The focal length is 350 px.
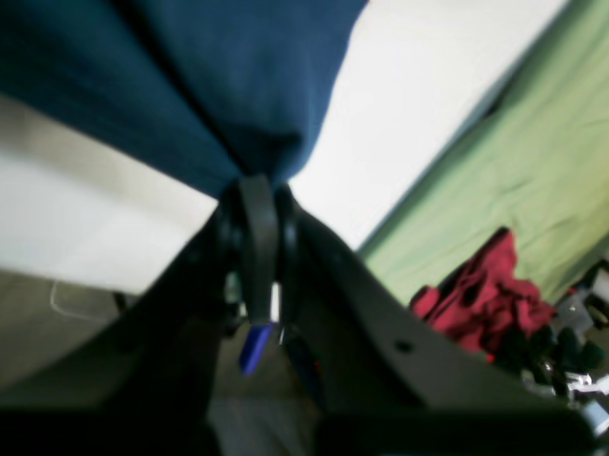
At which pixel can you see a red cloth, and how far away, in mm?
(480,300), 484 mm

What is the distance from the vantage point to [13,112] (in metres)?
0.10

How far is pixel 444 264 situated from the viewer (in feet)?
1.34

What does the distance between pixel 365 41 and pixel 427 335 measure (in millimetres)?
155

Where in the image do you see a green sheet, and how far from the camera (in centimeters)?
[548, 145], 38.5 centimeters

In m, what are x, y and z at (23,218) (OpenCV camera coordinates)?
(-0.110, -0.004, 0.124)

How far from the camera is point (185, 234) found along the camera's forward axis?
17.5 centimetres

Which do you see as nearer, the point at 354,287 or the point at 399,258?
the point at 354,287

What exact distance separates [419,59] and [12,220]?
21.4 centimetres

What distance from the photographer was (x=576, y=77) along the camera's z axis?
32.5cm

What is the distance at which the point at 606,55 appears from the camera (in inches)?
13.19

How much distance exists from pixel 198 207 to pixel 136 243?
35 mm

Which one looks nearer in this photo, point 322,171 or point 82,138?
point 82,138

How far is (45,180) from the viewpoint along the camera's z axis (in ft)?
0.40

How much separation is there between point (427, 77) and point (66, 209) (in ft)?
0.68

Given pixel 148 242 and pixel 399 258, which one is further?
pixel 399 258

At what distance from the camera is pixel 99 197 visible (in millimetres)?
138

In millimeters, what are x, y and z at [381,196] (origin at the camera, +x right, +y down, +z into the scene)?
(55, -23, 262)

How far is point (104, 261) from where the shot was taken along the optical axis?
156 millimetres
